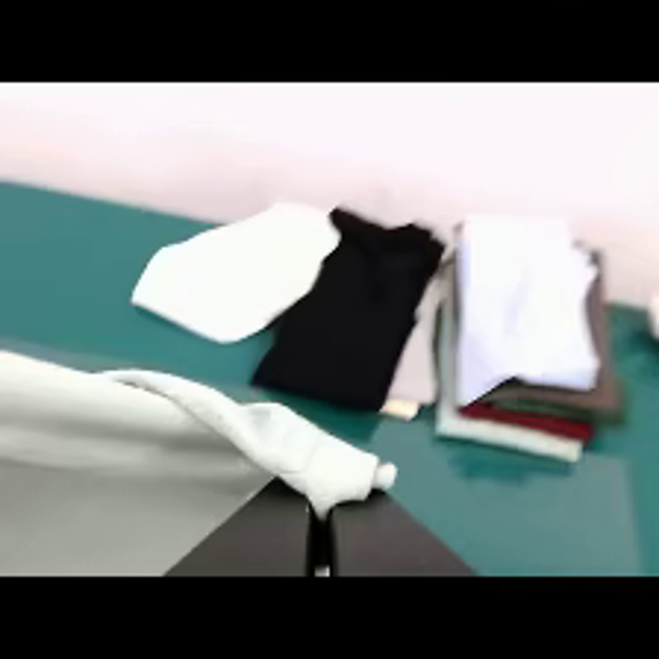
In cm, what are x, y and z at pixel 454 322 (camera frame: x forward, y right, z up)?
(79.4, 19.8, 5.2)

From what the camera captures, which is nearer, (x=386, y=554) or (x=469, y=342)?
(x=386, y=554)

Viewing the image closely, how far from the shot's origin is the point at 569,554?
0.691 meters

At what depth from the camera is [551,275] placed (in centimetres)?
78.0

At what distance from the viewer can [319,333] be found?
2.547ft

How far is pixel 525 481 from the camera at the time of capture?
29.15 inches

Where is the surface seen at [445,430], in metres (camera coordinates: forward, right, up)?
(0.755, 0.179, -0.073)

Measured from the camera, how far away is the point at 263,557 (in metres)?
0.111

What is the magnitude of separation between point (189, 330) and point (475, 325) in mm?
324

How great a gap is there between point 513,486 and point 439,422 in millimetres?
104

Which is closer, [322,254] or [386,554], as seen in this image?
[386,554]

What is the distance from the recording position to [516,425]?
0.757m

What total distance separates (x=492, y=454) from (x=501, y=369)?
0.367ft

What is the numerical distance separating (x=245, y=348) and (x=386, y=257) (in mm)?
215

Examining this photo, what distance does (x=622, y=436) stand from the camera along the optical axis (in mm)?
795

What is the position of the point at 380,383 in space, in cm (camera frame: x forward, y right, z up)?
(74.4, 10.5, -2.0)

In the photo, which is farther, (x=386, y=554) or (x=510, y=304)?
(x=510, y=304)

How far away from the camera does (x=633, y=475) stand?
76.2 centimetres

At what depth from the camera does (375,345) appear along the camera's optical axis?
77.3cm

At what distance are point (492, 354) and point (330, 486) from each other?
0.619 m

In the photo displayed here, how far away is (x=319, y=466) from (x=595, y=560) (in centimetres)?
66.3
